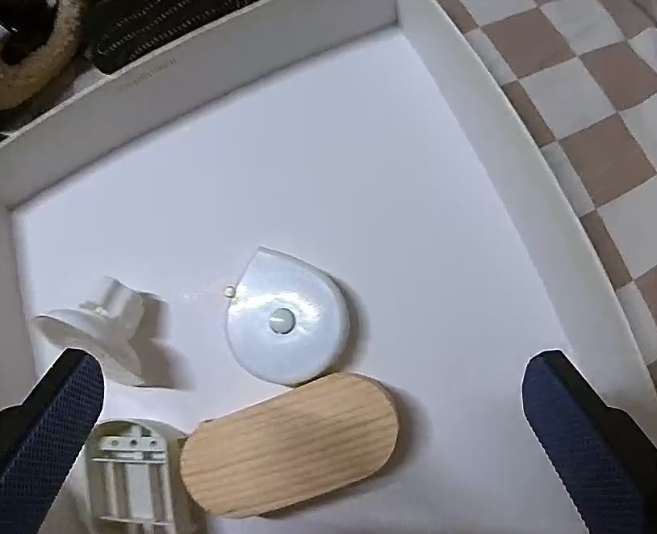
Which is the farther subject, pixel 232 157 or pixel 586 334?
pixel 232 157

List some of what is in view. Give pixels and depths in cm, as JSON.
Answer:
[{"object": "white suction cup", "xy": [106, 327], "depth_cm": 19.6}, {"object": "wooden oval lid", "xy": [291, 444], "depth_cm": 18.4}, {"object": "shallow white box", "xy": [182, 60], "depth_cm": 21.8}]

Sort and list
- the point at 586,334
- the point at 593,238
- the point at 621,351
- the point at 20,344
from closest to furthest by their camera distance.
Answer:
the point at 621,351, the point at 586,334, the point at 593,238, the point at 20,344

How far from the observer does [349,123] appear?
23.6cm

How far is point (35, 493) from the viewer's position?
0.072 meters

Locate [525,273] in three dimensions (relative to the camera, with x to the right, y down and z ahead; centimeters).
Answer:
(8.7, 0.4, 20.9)

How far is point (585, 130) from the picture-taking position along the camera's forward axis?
21.5 cm

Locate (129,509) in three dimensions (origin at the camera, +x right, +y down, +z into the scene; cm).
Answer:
(-8.8, 11.3, 19.5)

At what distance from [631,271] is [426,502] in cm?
13.7

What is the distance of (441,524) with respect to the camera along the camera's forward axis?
192 millimetres

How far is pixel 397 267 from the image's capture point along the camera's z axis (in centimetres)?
21.8

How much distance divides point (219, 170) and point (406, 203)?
0.094m

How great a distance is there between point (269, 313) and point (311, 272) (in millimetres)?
24

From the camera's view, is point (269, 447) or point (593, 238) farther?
point (593, 238)

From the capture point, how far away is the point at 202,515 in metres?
0.207

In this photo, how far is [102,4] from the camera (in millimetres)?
255

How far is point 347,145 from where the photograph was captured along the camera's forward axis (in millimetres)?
234

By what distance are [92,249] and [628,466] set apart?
0.833 feet
